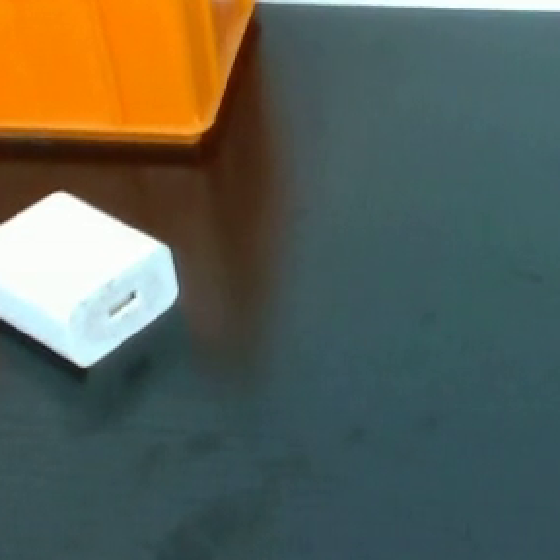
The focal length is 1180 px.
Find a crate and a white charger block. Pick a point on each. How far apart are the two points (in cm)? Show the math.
Crate: pixel (105, 37), depth ≈ 48.3 cm
White charger block: pixel (67, 273), depth ≈ 40.3 cm
Offset in the image plane ≈ 9.8 cm
Depth offset = 48.3 - 40.3 = 8.0 cm
Straight-line distance = √(offset in the image plane² + depth offset²) = √(9.8² + 8.0²) = 12.7 cm
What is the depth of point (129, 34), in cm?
48.4
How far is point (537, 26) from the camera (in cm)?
61.1
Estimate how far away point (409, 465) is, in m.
0.382
